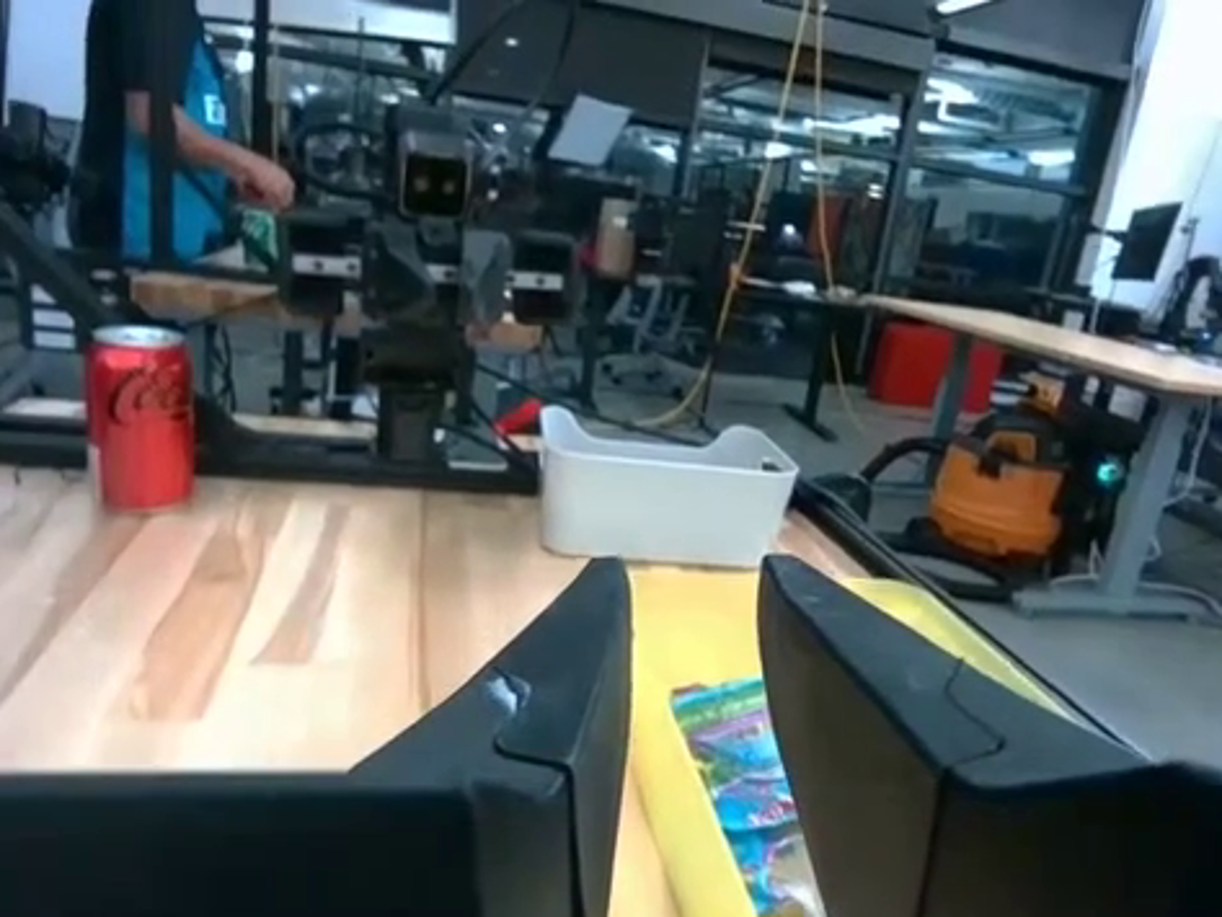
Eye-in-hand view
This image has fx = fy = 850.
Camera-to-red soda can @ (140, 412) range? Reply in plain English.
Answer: The red soda can @ (140, 412) appears at a camera distance of 55.5 cm.
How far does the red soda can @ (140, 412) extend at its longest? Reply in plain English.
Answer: At full length, the red soda can @ (140, 412) measures close to 12.4 cm.
